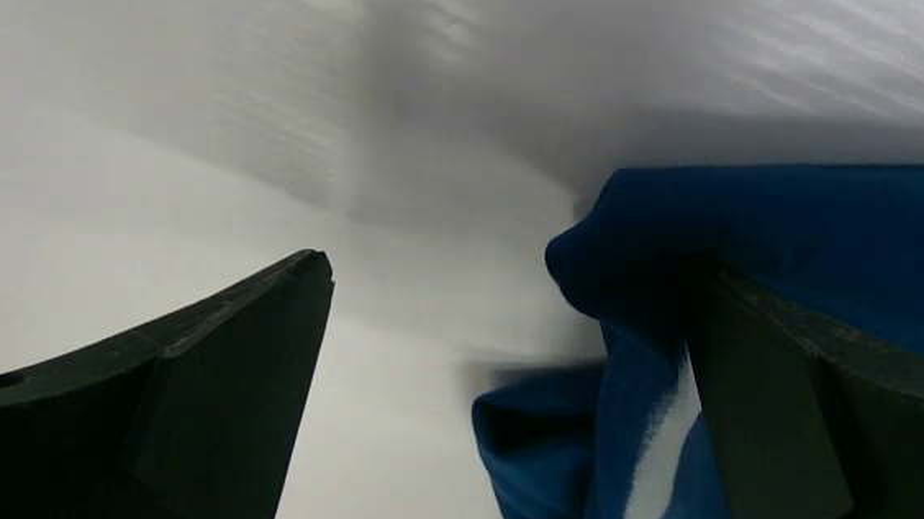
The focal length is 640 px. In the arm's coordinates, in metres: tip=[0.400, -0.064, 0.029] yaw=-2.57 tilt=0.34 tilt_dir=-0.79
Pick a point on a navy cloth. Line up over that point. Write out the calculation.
Navy cloth: pixel (923, 256)
Spot straight below the gripper: (505, 231)
Offset right in the image ≈ 0.089 m
Offset up in the image ≈ 0.011 m, after correcting for the viewing angle (in raw pixels, the point is below the landing spot)
Image right, in the arm's axes = (cos(yaw), sin(yaw)) = (cos(-2.57), sin(-2.57)) = (-0.841, -0.541)
Image up, in the arm's axes = (-sin(yaw), cos(yaw)) = (0.541, -0.841)
Move = offset right * image right + offset up * image up = 0.089 * (-0.841, -0.541) + 0.011 * (0.541, -0.841) = (-0.069, -0.057) m
Target = tip + move = (0.400, -0.064) + (-0.069, -0.057) = (0.331, -0.121) m
Length of the move = sqrt((-0.069)^2 + (-0.057)^2) = 0.089 m
Lined up already (within 0.02 m)? 0.089 >= 0.02, so no
